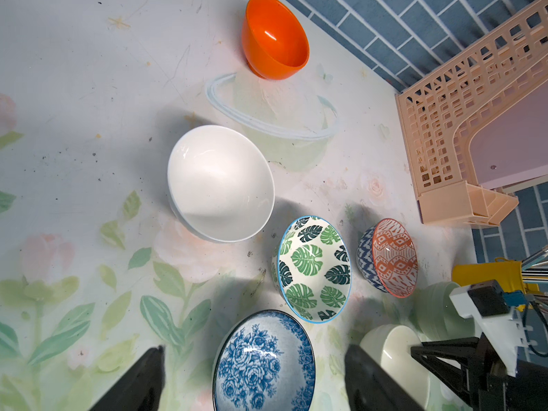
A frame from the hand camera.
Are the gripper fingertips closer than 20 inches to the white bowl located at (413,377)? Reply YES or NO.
YES
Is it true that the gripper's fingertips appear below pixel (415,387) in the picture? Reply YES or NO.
NO.
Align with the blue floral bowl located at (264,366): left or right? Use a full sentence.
To bring the tool in line with the blue floral bowl located at (264,366), nudge it right.
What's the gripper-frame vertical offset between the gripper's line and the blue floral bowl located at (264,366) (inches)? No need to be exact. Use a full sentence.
Seen from the wrist camera, the blue floral bowl located at (264,366) sits off the gripper axis vertically, at 7 inches down.
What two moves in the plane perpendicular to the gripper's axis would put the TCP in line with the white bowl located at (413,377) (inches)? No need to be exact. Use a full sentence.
The alignment correction needed for the white bowl located at (413,377) in the gripper's own frame is 10 inches right and 11 inches down.
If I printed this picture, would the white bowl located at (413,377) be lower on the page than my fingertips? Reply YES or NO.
YES.
